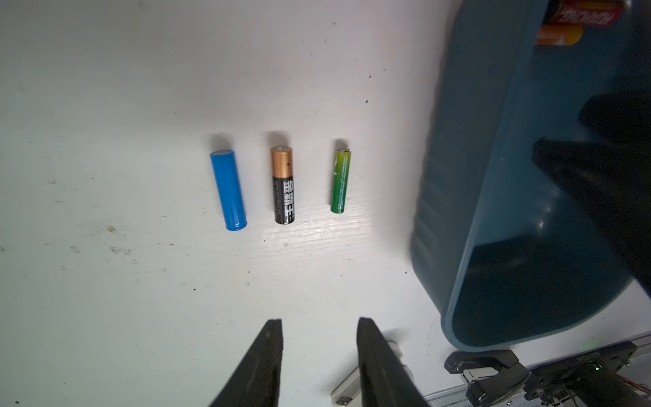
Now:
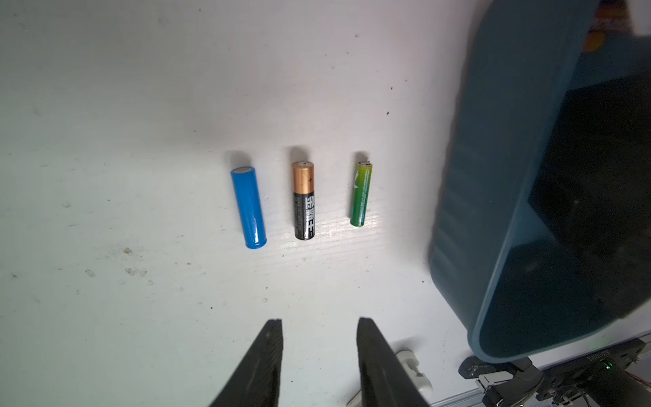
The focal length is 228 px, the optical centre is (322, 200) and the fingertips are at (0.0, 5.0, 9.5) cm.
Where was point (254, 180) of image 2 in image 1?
[233, 163]
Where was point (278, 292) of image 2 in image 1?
[260, 277]
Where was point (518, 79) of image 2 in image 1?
[485, 68]
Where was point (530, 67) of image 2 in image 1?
[494, 56]
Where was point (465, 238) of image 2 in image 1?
[441, 227]
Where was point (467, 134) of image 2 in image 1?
[443, 125]
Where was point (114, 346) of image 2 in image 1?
[99, 324]
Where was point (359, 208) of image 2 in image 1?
[339, 195]
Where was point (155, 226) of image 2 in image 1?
[138, 205]
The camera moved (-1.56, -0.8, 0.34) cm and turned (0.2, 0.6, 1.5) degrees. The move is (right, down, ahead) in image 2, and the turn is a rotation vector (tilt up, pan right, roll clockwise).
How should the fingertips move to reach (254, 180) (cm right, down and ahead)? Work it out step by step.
Same point in image 1: (233, 163)
Lens distortion: small
Without the rotation = (233, 163) rotated by (-0.2, -0.6, -1.5) degrees = (229, 166)
Shift in x = 229 - 254 = -25 px
Pixels from centre = 229 - 322 = -93 px
Depth = (focal length * move right - pixels from centre * move ahead) / shift = (228 * (-1.56) - (-93) * 0.34) / (-25) = (-355.68 - (-31.62)) / (-25) = -324.06 / (-25) = 13.0 cm
Right of the camera = (x - centre x) * depth / focal length = (254 - 322) * 13.0 / 228 = -3.9 cm
Down from the camera = (y - centre y) * depth / focal length = (180 - 200) * 13.0 / 228 = -1.1 cm
Offset = (right, down, depth) - fingertips = (-3.9, -1.1, 13.0) - (0.0, 5.0, 9.5) = (-3.9, -6.1, 3.5) cm
Between the fingers? no
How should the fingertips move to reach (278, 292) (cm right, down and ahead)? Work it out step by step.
Same point in image 1: (260, 277)
Lens distortion: small
Without the rotation = (260, 277) rotated by (-0.2, -0.6, -1.5) degrees = (259, 280)
Shift in x = 259 - 278 = -19 px
Pixels from centre = 259 - 322 = -63 px
Depth = (focal length * move right - pixels from centre * move ahead) / shift = (228 * (-1.56) - (-63) * 0.34) / (-19) = (-355.68 - (-21.42)) / (-19) = -334.26 / (-19) = 17.6 cm
Right of the camera ≈ -3.4 cm
Down from the camera ≈ 6.6 cm
Offset = (right, down, depth) - fingertips = (-3.4, 6.6, 17.6) - (0.0, 5.0, 9.5) = (-3.4, 1.6, 8.1) cm
Between the fingers? no
